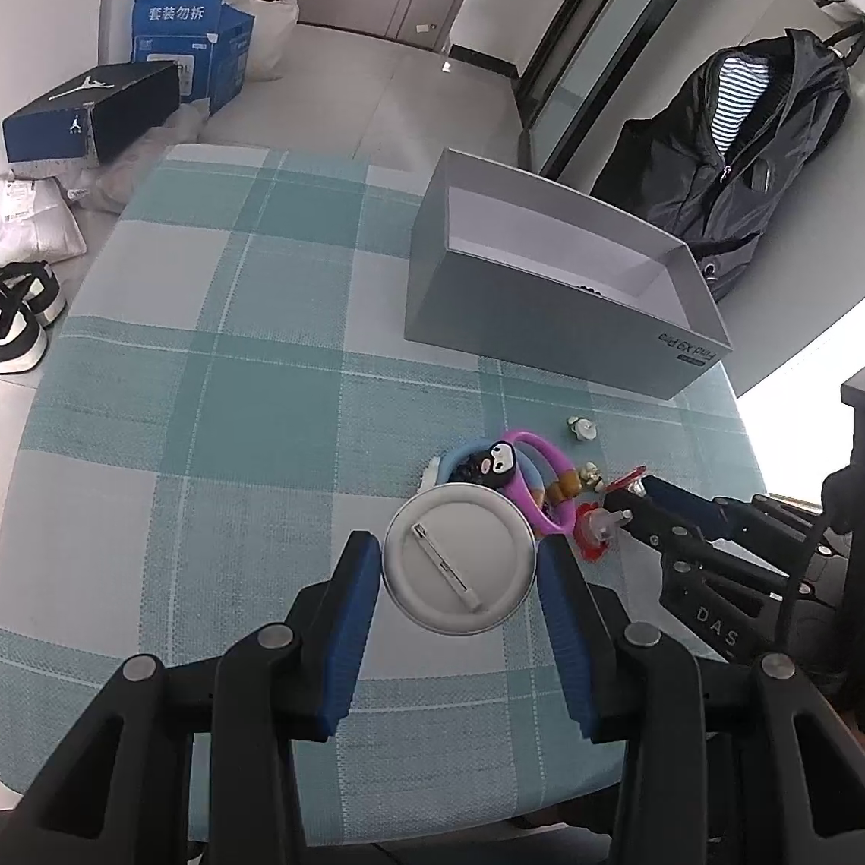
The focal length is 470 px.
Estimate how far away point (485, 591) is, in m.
0.12
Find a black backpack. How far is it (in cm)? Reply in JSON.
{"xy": [707, 171], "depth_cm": 40.7}
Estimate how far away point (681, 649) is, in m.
0.07
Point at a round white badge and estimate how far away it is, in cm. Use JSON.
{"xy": [458, 544], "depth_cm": 12.0}
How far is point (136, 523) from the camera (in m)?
0.15
